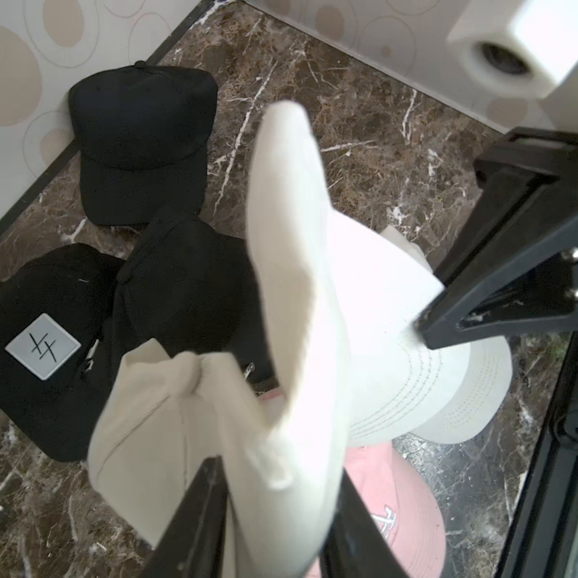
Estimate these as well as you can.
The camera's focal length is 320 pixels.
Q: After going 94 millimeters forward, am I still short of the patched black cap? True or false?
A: true
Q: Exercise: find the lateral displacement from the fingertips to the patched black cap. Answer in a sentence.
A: The left/right gap between the gripper fingers and the patched black cap measures 247 millimeters left.
